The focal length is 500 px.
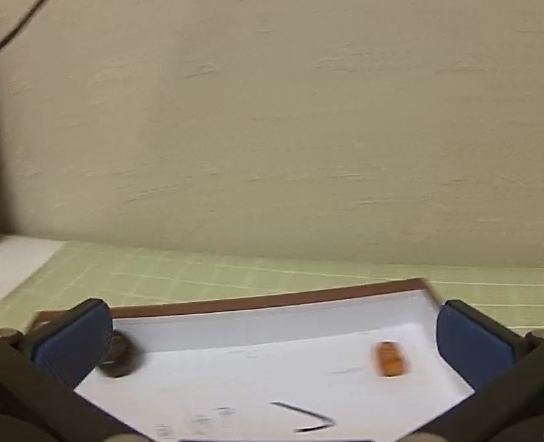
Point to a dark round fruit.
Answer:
(118, 354)

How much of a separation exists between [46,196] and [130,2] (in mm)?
291

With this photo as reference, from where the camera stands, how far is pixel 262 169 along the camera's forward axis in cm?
54.8

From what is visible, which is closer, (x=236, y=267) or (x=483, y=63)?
(x=483, y=63)

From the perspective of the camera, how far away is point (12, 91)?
1.953ft

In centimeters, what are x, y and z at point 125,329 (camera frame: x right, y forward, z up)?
(-12.1, 39.7, -9.1)

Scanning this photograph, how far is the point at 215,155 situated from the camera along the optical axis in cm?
55.6

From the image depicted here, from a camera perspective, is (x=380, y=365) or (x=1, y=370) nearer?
(x=1, y=370)

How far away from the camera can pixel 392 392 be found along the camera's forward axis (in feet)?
1.14

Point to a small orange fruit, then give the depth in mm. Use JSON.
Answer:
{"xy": [390, 360], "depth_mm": 359}

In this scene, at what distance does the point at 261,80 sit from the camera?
51.1 cm

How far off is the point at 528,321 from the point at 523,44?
26.6 cm

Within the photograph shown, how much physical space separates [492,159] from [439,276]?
13.2cm

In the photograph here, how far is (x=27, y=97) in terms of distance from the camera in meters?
0.59

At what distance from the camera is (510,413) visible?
0.226ft

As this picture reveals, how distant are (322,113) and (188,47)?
162 mm

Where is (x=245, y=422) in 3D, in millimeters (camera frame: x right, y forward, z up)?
(-19, 330, -141)

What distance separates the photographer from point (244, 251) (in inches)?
23.28

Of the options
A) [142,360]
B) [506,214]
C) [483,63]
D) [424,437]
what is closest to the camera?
[424,437]
